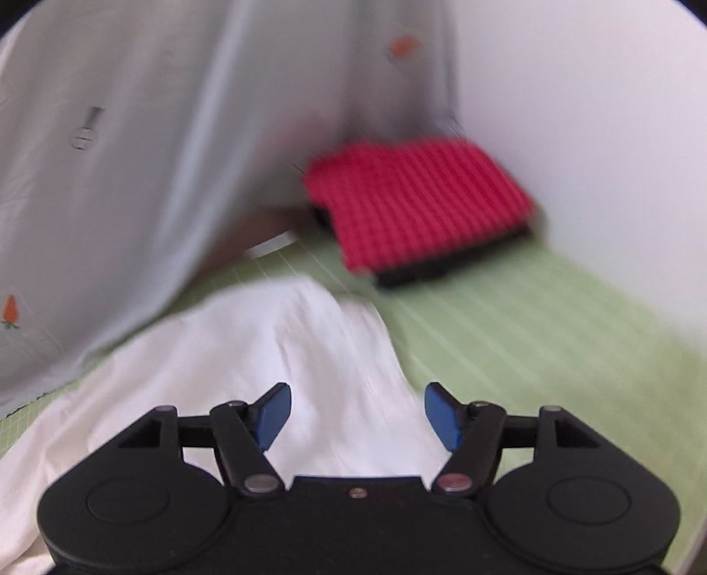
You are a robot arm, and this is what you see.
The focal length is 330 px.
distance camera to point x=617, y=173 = 27.4 centimetres
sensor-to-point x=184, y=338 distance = 41.1 centimetres
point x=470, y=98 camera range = 40.3 centimetres
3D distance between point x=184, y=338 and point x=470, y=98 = 54.1 centimetres
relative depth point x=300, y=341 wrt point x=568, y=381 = 9.3 centimetres
